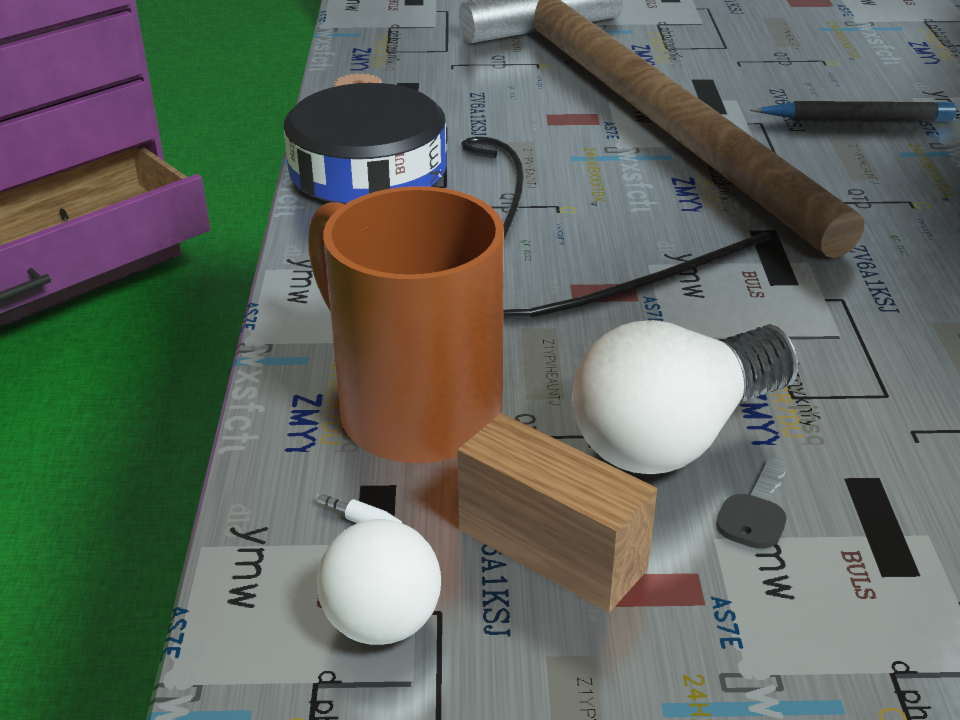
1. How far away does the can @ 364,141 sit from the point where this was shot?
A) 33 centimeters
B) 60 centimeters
B)
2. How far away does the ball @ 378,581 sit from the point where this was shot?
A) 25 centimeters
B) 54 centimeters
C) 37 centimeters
C)
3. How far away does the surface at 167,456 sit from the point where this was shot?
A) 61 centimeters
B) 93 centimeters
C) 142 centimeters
C)
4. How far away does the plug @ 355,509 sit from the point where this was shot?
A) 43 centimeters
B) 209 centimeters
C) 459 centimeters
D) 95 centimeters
A)
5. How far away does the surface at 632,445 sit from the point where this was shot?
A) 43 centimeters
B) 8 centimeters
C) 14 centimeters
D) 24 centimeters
A)
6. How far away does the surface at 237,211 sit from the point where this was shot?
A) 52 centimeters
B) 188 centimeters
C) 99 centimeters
B)
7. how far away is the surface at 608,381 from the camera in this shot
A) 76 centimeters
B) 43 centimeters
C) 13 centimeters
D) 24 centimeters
B)
